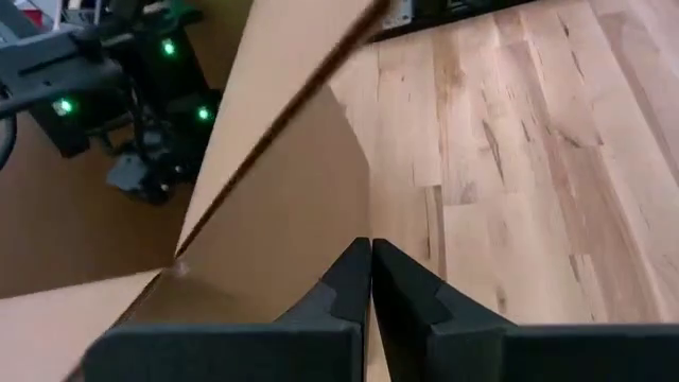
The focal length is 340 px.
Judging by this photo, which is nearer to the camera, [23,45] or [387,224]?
[23,45]

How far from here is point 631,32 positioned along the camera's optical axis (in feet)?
1.491

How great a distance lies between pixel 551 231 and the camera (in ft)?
1.160

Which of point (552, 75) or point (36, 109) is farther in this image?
point (552, 75)

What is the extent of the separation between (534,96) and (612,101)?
0.085 m

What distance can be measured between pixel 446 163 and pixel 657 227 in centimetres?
21.6

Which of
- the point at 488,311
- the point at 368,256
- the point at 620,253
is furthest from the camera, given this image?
the point at 620,253

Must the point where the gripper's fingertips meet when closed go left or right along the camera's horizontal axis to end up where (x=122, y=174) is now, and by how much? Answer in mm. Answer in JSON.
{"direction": "left", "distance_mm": 186}

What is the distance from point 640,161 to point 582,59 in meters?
0.175

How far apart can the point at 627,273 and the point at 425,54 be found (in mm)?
419

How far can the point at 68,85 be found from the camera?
0.226 meters

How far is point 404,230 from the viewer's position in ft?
1.350

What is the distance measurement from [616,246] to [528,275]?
85 mm

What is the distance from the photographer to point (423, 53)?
0.573 m

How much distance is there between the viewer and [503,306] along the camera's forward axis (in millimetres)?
332

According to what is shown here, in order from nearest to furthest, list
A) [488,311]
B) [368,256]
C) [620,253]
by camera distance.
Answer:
1. [488,311]
2. [368,256]
3. [620,253]

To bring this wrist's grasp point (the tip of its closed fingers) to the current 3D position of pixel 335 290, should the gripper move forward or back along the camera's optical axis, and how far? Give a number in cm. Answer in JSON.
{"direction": "back", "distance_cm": 4.0}

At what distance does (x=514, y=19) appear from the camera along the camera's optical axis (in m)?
0.544

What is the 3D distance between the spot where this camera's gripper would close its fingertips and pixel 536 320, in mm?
284

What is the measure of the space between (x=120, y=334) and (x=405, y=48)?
638 millimetres

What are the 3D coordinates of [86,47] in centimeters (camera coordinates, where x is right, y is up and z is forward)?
(-17.6, 10.1, 23.3)

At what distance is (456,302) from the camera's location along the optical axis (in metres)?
0.065

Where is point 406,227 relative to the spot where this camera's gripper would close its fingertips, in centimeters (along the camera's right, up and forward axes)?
(6.7, -2.0, 30.4)

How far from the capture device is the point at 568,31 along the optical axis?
1.617ft

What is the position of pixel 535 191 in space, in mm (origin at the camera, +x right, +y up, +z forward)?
(216, 4, 382)

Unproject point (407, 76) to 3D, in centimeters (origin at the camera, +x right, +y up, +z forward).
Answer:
(10.6, 19.0, 55.4)
